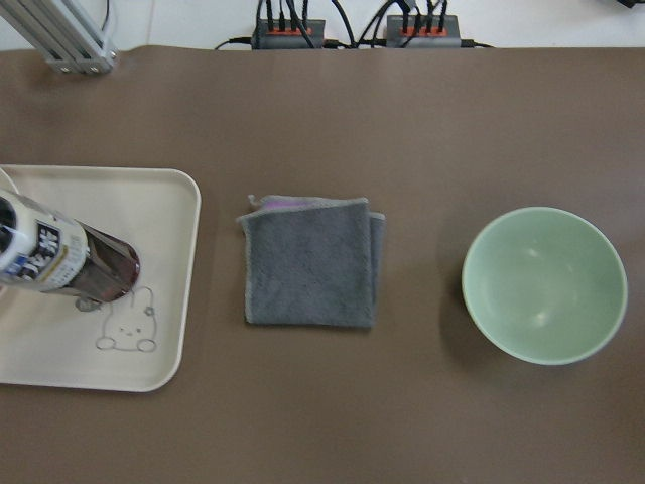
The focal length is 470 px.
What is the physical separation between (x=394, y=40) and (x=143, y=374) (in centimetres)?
46.4

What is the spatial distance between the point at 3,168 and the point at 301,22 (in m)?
0.391

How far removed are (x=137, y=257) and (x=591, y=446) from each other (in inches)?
18.08

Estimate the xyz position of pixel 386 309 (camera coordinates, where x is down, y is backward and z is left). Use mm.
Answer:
(65, -445, -60)

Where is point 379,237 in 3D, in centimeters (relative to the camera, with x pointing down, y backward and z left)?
(-0.3, -45.4, -5.4)

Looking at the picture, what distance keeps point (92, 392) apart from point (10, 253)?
0.195m

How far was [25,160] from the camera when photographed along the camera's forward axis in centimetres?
50.8

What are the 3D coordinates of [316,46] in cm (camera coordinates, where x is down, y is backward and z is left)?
(-24.6, -59.3, 0.9)

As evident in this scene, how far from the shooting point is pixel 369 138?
0.488m

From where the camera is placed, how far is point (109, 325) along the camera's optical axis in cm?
46.0

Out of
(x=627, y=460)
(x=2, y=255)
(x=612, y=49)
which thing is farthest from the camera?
(x=612, y=49)

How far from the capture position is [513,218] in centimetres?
42.1

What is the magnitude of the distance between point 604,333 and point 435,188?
19.7 cm

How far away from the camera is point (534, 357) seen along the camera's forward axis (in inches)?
15.61

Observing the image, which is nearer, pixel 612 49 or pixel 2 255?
pixel 2 255

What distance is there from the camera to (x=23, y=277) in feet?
1.094

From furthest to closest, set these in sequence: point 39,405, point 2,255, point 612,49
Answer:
point 612,49, point 39,405, point 2,255

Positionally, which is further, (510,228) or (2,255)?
(510,228)

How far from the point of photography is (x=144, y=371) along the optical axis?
0.447 meters

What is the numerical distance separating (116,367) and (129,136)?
243 mm

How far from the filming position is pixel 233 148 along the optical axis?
49.6cm

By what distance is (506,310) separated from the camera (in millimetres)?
434

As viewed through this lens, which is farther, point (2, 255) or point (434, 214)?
point (434, 214)
